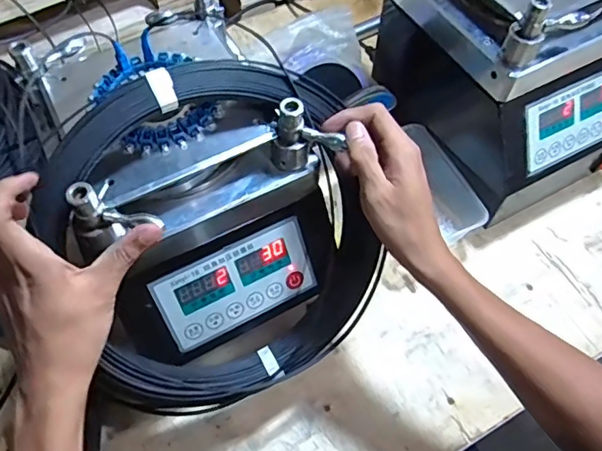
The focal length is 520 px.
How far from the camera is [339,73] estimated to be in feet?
2.382

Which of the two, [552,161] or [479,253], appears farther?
[479,253]

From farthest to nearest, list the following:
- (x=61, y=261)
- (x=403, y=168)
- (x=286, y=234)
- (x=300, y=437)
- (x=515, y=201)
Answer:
1. (x=515, y=201)
2. (x=300, y=437)
3. (x=286, y=234)
4. (x=403, y=168)
5. (x=61, y=261)

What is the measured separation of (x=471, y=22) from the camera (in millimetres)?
562

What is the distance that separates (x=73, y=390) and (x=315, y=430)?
307mm

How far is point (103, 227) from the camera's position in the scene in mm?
390

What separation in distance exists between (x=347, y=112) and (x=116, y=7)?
29.69 inches

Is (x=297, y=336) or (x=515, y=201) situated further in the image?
(x=515, y=201)

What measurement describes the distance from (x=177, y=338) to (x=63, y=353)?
152mm

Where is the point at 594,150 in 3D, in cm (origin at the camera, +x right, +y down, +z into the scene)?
(37.3, -9.5, 66.5)

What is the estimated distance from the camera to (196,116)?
437mm

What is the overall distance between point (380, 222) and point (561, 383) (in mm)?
183

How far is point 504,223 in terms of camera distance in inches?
28.03

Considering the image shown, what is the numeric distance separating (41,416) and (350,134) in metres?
0.302

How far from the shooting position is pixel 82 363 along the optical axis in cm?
35.4

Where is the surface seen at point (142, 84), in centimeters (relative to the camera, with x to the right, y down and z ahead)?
(-12.2, -10.8, 39.3)

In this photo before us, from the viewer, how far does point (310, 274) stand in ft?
1.735

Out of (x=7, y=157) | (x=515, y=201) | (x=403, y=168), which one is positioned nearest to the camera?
(x=403, y=168)

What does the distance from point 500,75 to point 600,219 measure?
302 mm

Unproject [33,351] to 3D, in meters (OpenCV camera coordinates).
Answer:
(-0.180, 0.084, 0.341)

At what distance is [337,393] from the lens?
1.956 feet

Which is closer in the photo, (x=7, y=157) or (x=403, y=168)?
(x=403, y=168)

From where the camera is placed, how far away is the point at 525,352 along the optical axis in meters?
0.407
